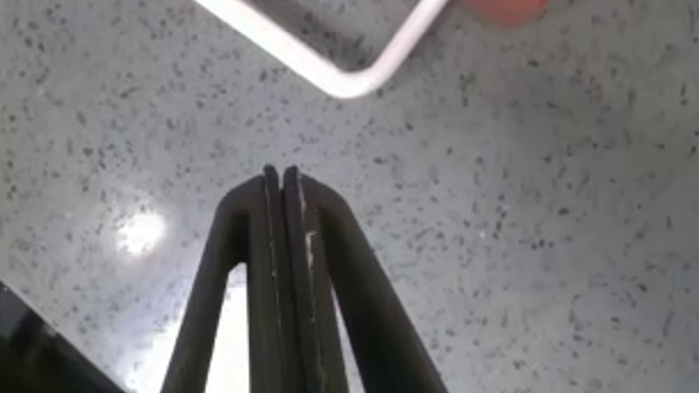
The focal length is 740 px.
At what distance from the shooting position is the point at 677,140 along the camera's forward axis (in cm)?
28.9

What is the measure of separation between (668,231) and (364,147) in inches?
4.46

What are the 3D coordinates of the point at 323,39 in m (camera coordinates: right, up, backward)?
(-0.011, 0.060, -0.291)

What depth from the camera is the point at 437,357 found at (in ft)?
0.973

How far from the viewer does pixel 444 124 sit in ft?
0.957

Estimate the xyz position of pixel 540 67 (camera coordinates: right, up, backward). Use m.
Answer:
(0.068, 0.047, -0.290)

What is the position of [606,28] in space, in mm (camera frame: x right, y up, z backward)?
(90, 60, -288)

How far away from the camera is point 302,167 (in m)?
0.295

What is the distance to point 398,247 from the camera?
295 millimetres

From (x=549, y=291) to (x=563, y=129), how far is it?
60mm

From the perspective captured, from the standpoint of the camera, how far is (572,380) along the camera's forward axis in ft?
0.968

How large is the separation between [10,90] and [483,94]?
19.1 cm

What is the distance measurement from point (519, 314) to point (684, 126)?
0.088 meters

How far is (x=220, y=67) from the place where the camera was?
0.293 meters

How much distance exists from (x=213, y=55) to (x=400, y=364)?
0.225 m

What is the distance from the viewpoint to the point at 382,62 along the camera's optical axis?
251 millimetres

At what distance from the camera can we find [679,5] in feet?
0.941

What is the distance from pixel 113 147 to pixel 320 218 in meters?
0.207
